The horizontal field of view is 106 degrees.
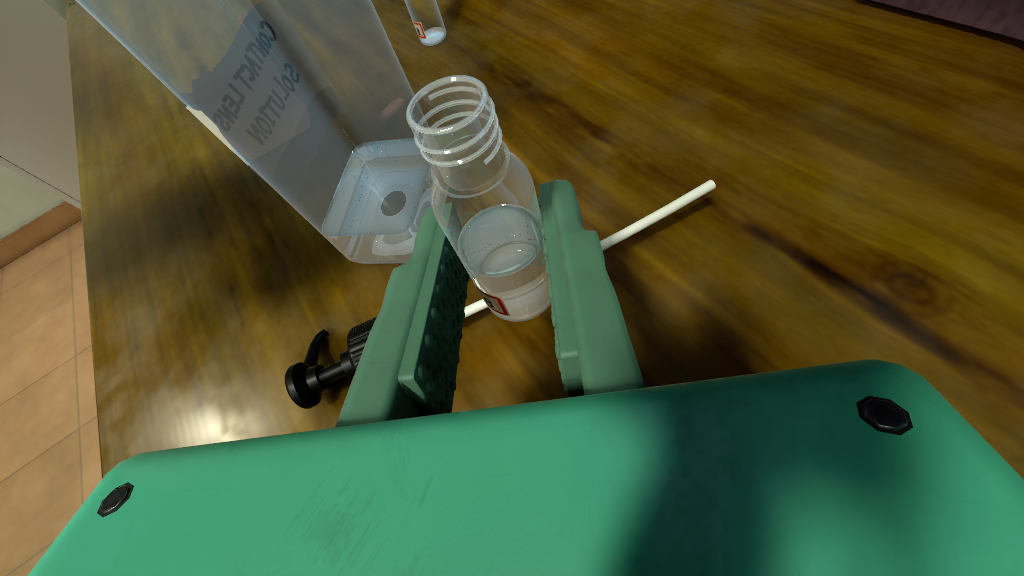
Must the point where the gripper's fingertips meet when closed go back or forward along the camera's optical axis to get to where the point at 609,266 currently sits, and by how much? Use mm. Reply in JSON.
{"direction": "forward", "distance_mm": 83}

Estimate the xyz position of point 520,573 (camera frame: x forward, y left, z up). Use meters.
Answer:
(0.036, -0.001, -0.027)

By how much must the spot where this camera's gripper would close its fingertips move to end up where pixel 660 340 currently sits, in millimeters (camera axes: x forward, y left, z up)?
(57, -80, -59)

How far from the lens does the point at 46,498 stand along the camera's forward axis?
1.09m

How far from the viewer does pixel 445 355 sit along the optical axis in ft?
0.31

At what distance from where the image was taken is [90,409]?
1210mm

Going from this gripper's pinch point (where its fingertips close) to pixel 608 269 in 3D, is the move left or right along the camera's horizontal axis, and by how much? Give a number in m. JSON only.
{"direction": "right", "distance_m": 0.059}

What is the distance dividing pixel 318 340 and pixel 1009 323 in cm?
34.4

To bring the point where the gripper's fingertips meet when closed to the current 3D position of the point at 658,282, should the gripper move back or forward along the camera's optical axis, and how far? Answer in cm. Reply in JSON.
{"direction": "forward", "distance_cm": 7.3}

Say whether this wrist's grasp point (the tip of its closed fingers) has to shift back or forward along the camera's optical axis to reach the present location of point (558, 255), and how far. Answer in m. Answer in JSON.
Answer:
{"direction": "back", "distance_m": 0.050}

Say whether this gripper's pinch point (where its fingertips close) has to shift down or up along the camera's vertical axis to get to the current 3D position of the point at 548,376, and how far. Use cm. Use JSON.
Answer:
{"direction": "down", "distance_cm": 7.8}

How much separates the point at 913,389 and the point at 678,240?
0.20 meters

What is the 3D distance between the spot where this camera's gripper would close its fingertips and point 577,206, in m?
0.04

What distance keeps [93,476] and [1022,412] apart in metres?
1.75

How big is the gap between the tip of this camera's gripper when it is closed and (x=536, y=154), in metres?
0.15

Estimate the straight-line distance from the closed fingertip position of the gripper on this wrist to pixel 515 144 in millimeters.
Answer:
166

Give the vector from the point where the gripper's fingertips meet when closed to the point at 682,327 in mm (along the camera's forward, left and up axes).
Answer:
(58, -92, -52)

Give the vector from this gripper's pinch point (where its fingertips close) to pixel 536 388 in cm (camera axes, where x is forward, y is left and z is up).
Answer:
(5.8, -1.6, -8.4)

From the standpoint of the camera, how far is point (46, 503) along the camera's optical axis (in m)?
1.08

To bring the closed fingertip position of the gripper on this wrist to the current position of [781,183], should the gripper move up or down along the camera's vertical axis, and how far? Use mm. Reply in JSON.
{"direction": "up", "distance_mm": 30}
